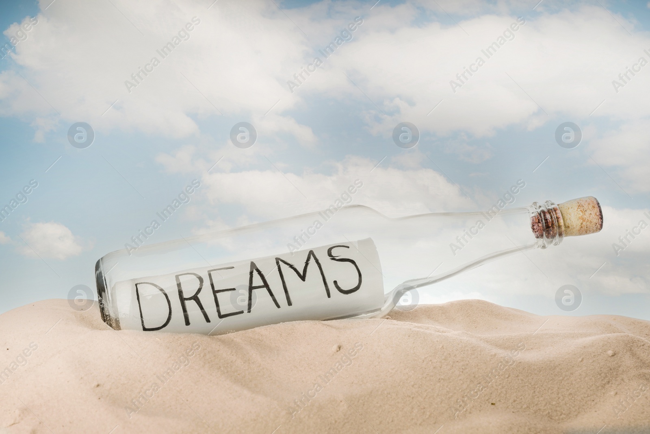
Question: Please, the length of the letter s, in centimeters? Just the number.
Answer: 3.1

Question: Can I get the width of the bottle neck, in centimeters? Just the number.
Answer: 2.7

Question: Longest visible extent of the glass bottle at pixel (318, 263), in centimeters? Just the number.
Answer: 32.1

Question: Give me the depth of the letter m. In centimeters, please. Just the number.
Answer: 37.0

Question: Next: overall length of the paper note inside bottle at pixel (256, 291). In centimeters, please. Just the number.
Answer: 16.3

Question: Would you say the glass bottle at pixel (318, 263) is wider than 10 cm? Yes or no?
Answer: No.

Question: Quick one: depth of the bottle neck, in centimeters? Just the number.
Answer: 37.9

